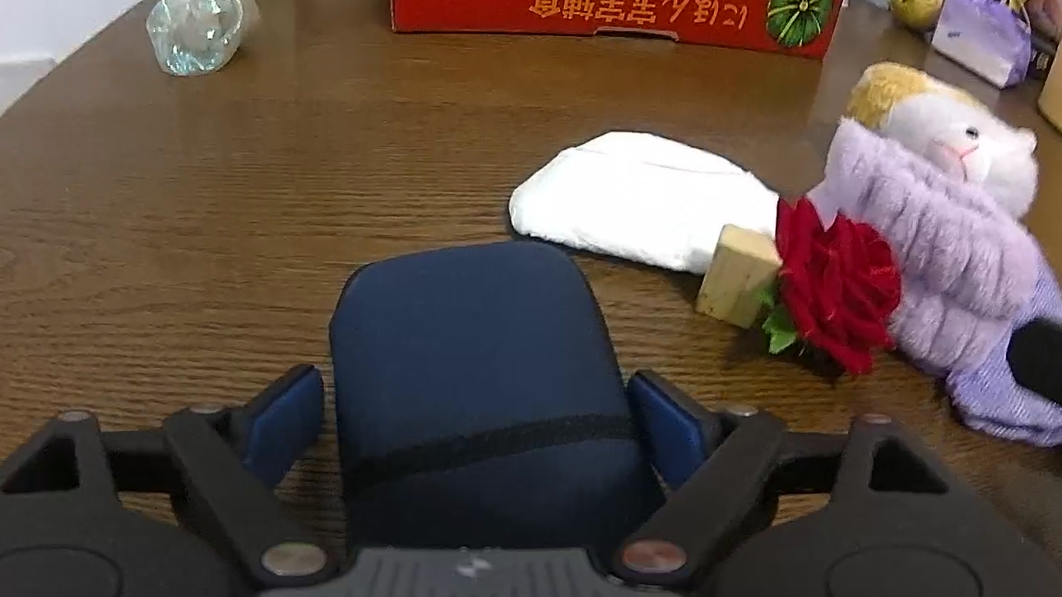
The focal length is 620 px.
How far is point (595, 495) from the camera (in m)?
0.113
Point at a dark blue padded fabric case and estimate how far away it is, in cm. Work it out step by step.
Location: (479, 389)
Opposite edges: (338, 418), (622, 390)
Apparent size = √((622 − 338)² + (418 − 390)²) = 285 px
True size ≈ 6.4 cm
Depth = focal length × true size / apparent size = 620 × 6.4 / 285 = 13.9 cm
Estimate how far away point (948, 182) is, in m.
0.178
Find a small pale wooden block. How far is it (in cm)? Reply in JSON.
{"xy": [739, 278], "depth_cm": 17.8}
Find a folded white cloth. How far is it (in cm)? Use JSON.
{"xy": [636, 200], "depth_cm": 21.9}
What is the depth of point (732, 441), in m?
0.089
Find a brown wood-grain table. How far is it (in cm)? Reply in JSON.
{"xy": [150, 216], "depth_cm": 22.4}
